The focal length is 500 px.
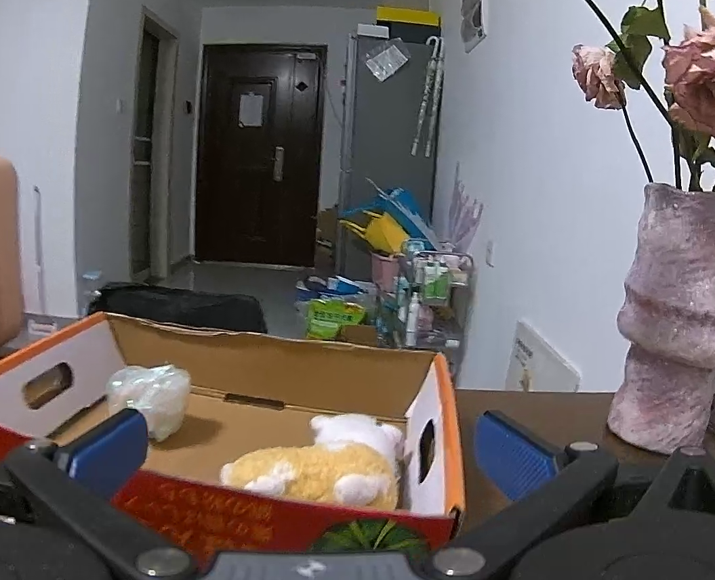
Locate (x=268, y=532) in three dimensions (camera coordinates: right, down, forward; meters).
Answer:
(-0.042, 0.120, 0.227)

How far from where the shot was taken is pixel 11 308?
47.2 cm

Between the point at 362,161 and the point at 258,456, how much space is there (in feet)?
9.060

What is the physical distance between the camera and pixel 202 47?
4.319 meters

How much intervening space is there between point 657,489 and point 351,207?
2.945 metres

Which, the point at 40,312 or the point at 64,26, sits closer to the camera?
the point at 64,26

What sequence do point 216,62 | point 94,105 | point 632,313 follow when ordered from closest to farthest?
point 632,313 < point 94,105 < point 216,62

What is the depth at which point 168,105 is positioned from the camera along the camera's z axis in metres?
3.716

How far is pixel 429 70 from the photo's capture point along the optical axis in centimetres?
279.1

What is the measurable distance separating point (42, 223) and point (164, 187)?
1470mm

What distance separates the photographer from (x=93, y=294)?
2717mm

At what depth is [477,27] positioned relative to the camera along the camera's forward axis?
192.6cm

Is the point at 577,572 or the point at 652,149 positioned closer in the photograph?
the point at 577,572

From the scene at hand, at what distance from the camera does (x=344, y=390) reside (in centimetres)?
45.0

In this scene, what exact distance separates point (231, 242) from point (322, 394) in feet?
14.824

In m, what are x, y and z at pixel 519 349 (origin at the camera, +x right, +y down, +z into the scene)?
(0.463, 0.168, 1.383)

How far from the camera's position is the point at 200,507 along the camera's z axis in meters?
0.228

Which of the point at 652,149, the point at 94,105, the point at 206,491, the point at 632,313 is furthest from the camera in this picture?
the point at 94,105

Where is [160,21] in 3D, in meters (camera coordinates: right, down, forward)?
(-1.456, -2.065, 3.250)

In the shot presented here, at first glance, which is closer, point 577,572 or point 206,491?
point 577,572

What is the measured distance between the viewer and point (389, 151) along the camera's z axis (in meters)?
2.911

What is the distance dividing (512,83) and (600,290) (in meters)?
0.911

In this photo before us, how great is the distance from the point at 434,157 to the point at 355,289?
3.032ft
